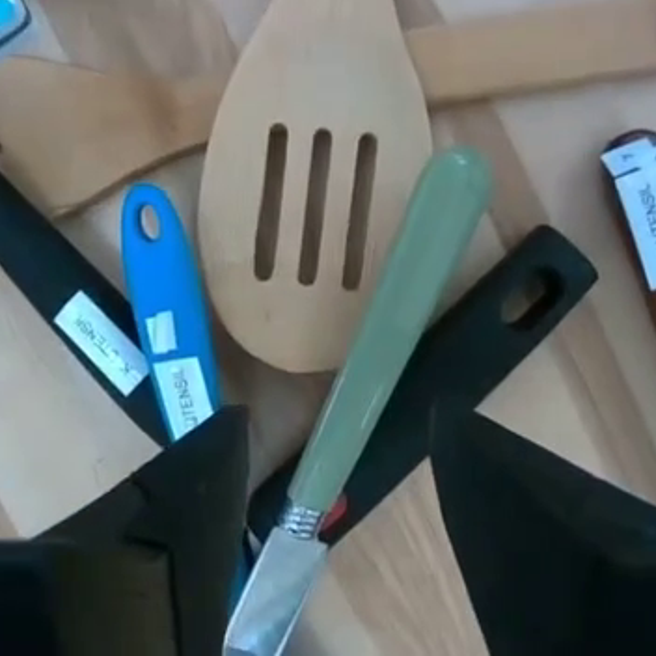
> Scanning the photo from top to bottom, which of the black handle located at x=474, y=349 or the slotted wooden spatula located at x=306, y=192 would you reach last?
the black handle
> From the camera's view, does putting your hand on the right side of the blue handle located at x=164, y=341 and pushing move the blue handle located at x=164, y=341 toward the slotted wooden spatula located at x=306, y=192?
no
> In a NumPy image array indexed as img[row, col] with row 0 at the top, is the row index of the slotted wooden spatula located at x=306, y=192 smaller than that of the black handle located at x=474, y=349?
yes
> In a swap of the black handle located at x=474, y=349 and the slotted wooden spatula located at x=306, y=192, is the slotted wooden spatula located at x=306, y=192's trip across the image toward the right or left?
right
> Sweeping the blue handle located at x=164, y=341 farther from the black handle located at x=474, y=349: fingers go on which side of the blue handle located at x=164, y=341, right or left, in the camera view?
right
